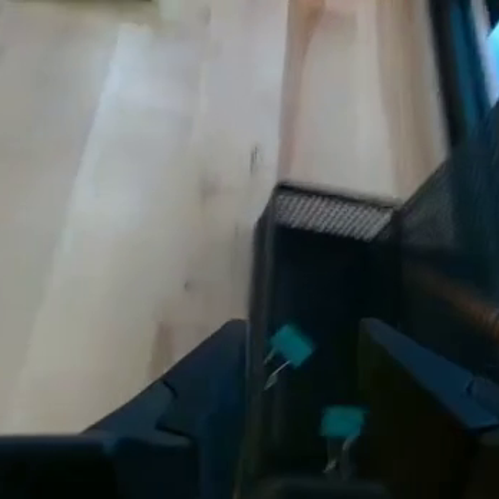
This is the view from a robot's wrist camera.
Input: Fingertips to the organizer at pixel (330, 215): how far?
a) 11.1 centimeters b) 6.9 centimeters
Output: a) 11.1 centimeters
